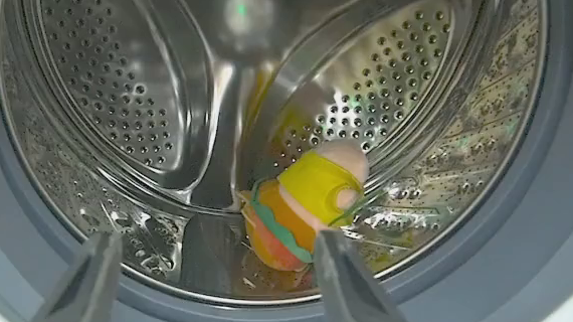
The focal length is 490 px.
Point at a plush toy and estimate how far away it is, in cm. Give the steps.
Position in the image: (296, 203)
Opposite edges: (250, 244), (367, 170)
Size in the image = sqrt((367 - 250)^2 + (244 - 170)^2) = 138 px
True size: about 15.2 cm
Depth = focal length * true size / size in the image = 490 * 15.2 / 138 = 54.0 cm
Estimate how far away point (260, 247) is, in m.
0.551
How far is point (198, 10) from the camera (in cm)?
55.2
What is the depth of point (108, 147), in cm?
63.4
